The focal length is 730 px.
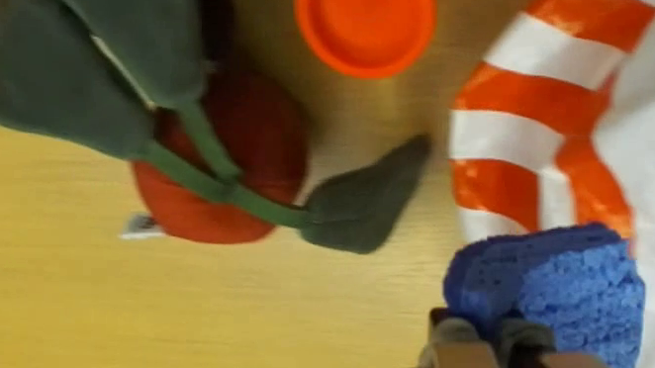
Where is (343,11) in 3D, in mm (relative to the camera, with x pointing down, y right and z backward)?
(-66, 6, -286)

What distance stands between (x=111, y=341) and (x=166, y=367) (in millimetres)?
43

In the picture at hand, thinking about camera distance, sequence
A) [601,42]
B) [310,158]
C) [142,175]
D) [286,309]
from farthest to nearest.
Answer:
1. [286,309]
2. [310,158]
3. [142,175]
4. [601,42]

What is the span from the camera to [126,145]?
0.299 metres

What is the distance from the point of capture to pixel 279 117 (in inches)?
13.56

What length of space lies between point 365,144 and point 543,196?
0.369ft

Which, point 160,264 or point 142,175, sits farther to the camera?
point 160,264

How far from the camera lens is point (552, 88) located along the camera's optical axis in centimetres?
27.7

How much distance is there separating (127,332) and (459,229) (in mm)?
254

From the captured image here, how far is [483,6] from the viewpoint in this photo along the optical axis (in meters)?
0.319

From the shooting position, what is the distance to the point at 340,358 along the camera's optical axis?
462 millimetres

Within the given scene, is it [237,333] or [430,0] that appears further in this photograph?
[237,333]

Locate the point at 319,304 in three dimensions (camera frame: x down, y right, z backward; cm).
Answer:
(7.4, -0.5, -44.1)

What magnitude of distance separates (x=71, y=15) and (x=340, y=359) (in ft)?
0.892

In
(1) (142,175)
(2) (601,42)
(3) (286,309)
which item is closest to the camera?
(2) (601,42)

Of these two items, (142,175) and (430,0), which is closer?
(430,0)

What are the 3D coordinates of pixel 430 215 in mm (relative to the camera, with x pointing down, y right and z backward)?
(17, 55, -385)

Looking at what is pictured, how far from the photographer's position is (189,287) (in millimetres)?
462

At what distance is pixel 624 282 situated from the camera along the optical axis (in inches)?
6.20

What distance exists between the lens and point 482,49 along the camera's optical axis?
329mm

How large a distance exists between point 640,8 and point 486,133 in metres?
0.070

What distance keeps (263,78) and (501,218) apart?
132mm

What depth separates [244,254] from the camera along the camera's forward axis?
1.421 ft
